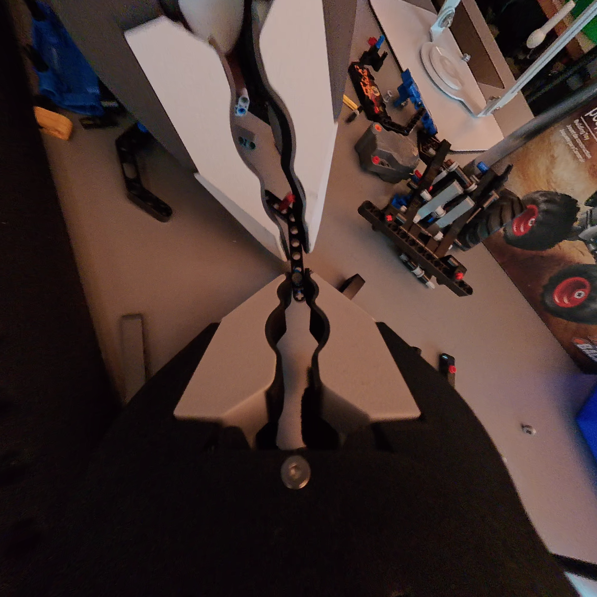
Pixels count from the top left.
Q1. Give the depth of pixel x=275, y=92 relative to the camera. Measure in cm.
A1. Approx. 9.5 cm

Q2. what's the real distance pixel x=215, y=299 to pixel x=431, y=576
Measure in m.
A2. Approx. 0.131 m

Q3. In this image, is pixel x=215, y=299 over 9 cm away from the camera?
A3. Yes

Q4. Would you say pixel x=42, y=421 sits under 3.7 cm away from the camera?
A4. No

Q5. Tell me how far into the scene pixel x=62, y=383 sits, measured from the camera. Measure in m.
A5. Approx. 0.093 m

